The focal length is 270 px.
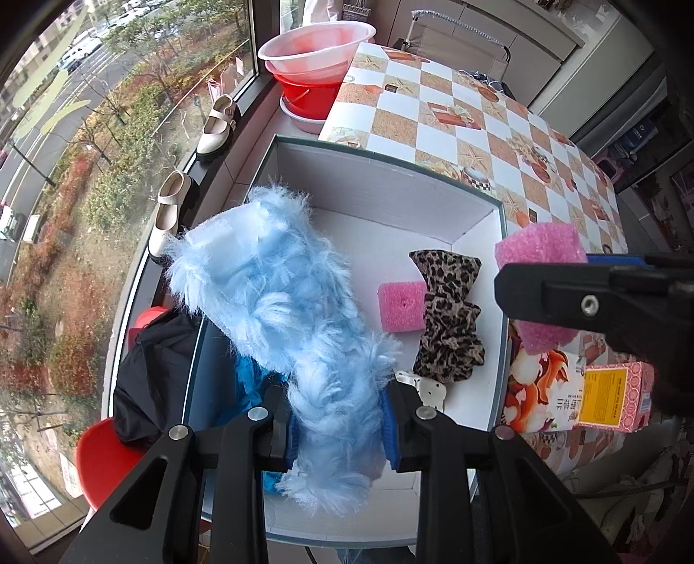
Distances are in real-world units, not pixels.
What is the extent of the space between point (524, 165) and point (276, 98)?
103.4 centimetres

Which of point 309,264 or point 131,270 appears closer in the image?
point 309,264

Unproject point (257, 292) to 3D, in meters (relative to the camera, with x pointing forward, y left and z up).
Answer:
(0.083, 0.027, 0.001)

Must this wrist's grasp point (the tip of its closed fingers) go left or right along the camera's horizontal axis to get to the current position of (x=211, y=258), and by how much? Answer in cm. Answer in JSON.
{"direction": "left", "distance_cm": 4.2}

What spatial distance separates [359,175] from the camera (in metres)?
0.210

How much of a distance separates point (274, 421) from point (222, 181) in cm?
90.5

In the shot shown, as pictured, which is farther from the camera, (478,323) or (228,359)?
(478,323)

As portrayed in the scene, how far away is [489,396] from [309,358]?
5.90 inches

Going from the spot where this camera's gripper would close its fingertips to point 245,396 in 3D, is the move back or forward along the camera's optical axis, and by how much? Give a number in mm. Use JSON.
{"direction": "forward", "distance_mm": 37}

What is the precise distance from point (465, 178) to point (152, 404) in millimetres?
592

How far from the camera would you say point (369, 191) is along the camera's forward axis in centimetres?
23.1

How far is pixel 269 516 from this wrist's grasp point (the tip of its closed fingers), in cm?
13.6

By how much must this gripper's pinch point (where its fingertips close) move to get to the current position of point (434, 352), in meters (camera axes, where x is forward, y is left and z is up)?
(0.058, -0.071, -0.007)

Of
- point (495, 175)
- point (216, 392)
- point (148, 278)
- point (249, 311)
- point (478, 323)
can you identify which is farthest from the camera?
point (148, 278)

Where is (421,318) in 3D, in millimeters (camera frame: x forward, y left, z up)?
(240, -75, -21)

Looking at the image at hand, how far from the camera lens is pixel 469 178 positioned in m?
0.317

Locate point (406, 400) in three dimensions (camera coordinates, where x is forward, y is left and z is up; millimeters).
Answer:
(87, -23, -37)

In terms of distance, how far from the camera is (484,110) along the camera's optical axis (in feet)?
1.202

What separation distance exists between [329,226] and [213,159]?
2.150 ft

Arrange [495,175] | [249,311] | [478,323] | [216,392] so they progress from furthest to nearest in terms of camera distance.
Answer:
1. [495,175]
2. [478,323]
3. [216,392]
4. [249,311]

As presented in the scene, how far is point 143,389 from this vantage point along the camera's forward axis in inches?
13.25

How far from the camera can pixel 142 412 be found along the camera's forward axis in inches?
13.40

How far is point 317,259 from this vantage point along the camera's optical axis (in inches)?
3.79

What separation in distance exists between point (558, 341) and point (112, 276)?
1563 millimetres

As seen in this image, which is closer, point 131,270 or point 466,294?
point 466,294

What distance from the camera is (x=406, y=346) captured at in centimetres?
24.9

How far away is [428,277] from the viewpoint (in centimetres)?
22.0
